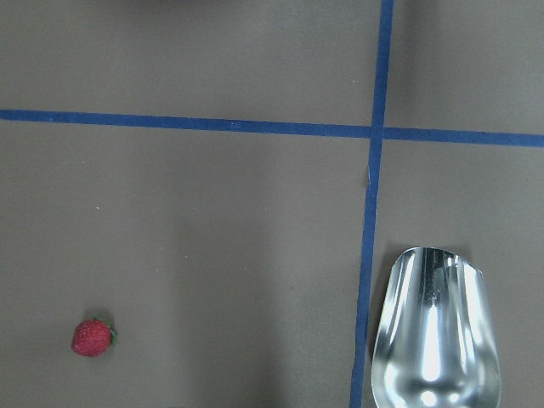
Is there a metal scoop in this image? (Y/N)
Y.
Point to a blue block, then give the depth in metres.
No blue block in view.
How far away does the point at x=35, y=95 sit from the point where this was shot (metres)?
~0.351 m.
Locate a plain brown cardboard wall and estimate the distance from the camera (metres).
Not visible.
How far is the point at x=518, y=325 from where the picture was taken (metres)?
~0.331 m.
